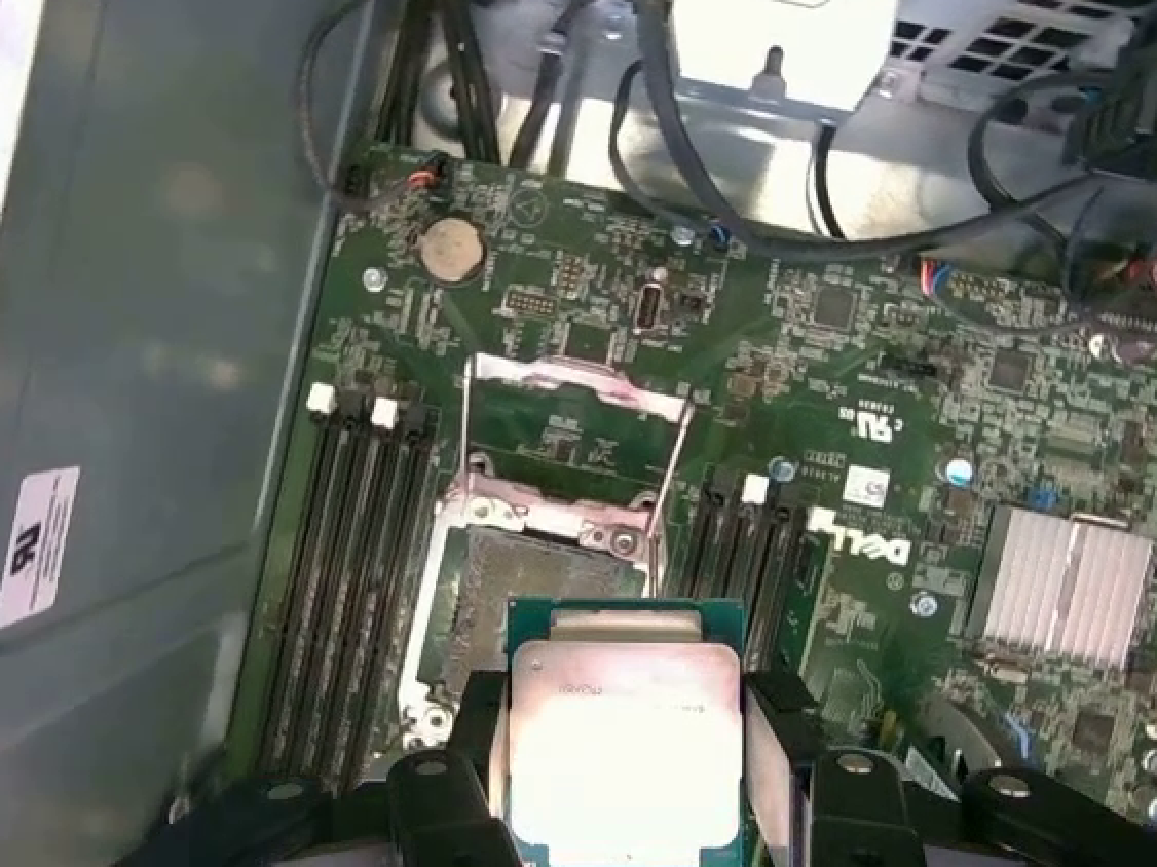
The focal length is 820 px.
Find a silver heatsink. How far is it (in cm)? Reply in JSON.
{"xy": [1061, 586], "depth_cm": 24.6}
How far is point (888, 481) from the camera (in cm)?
26.0
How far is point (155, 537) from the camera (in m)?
0.203
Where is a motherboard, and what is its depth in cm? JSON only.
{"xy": [975, 529], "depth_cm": 25.9}
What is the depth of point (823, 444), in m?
0.261
